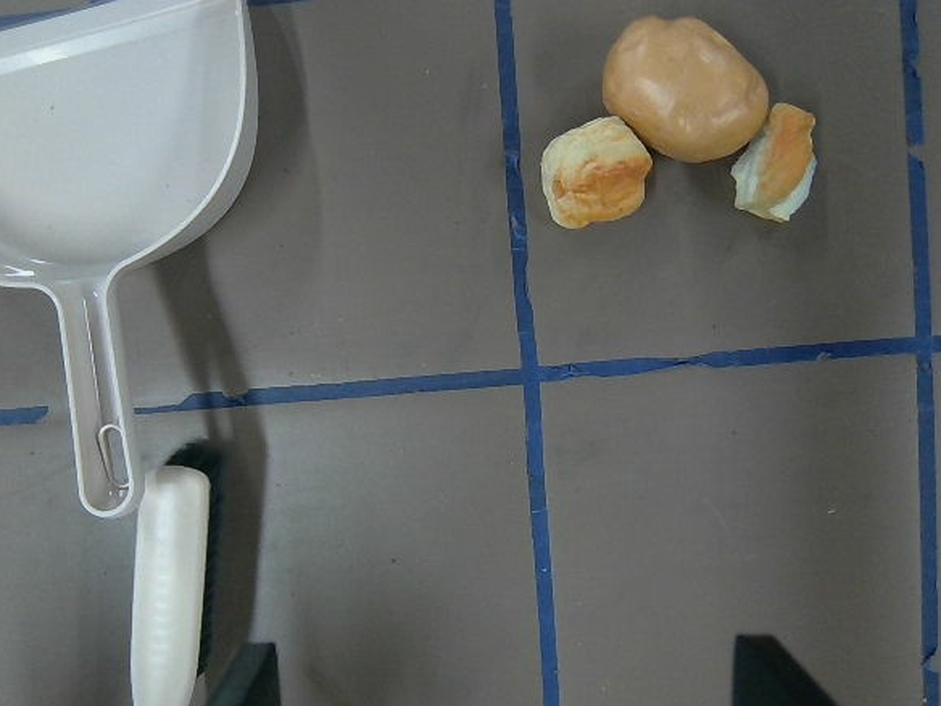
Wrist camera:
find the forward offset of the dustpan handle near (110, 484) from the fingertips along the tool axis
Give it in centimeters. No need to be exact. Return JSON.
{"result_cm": 24}
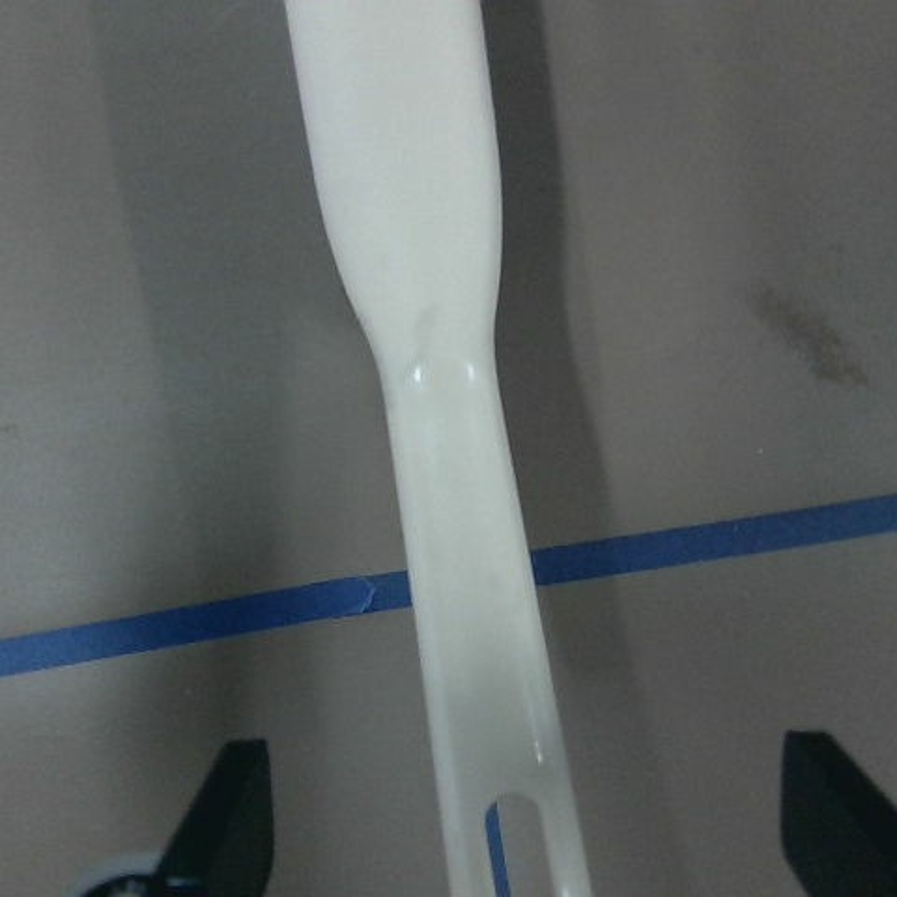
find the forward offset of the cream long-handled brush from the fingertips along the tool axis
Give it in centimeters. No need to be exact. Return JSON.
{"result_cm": 2}
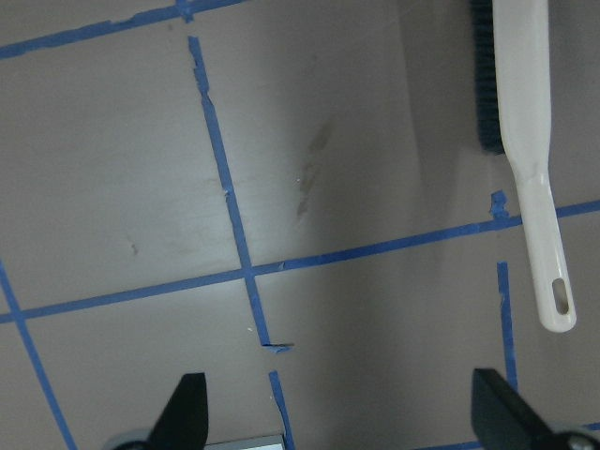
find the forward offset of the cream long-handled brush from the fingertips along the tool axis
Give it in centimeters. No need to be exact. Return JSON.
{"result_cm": 17}
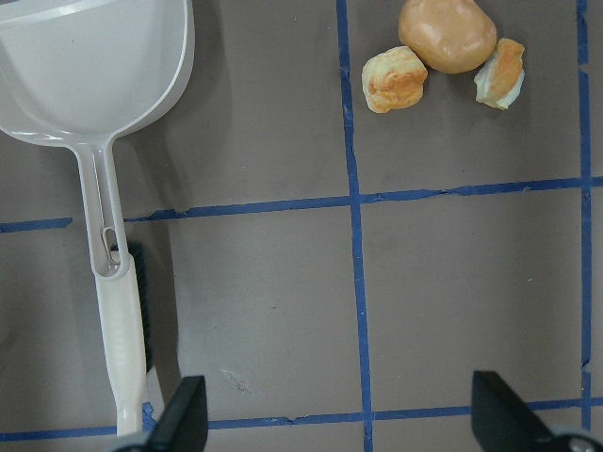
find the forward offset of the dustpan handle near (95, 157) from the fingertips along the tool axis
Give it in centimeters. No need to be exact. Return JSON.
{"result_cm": 25}
